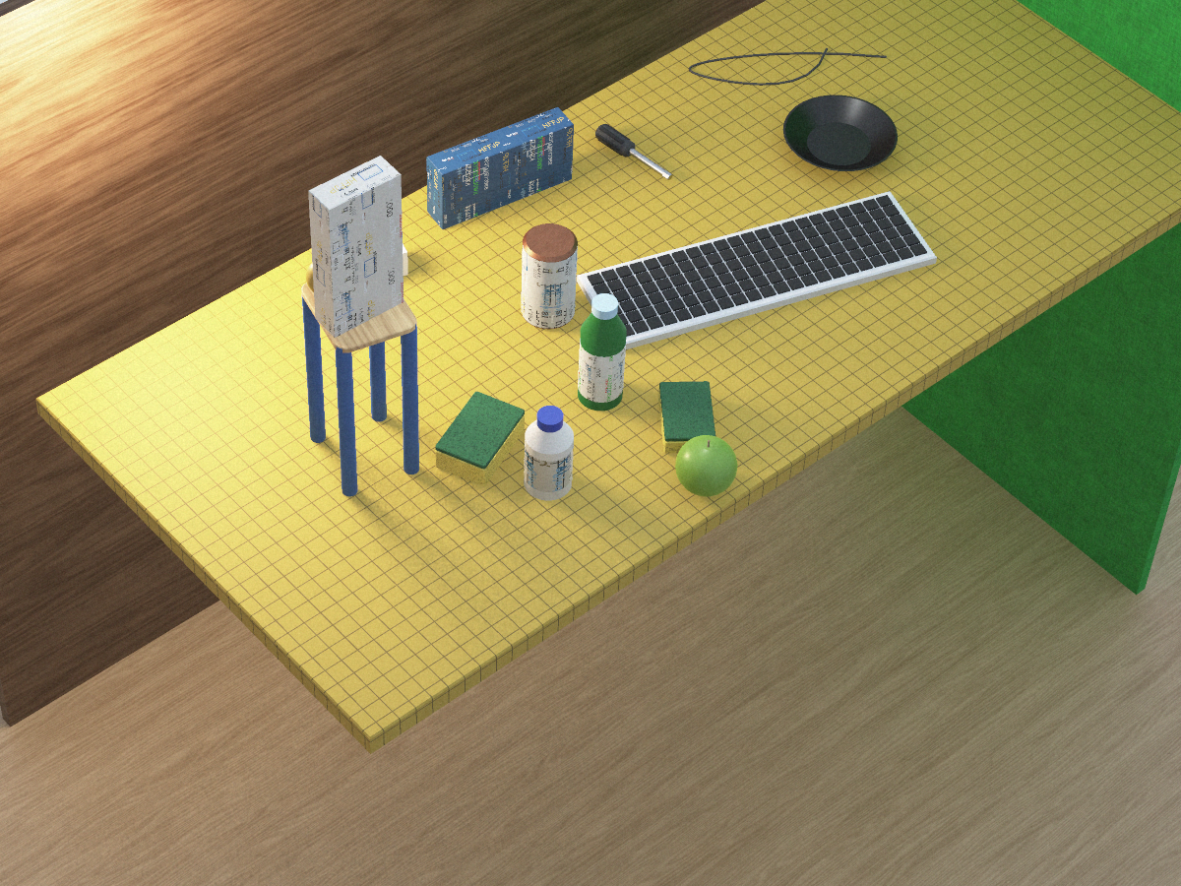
**what is distance of the bottle at (548, 455) to the camera
I need it in m. Leave out the unit.**
3.16

**Check whether the distance from the camera to the keyboard at (761, 268) is below 6 meters. Yes or no?**
yes

**Estimate how far from the lens the sponge at (684, 412) is. I need it in m. Leave out the unit.**
3.28

**Is it the spot at (891, 223) or the spot at (973, 703) that's farther from the camera?**
spot at (973, 703)

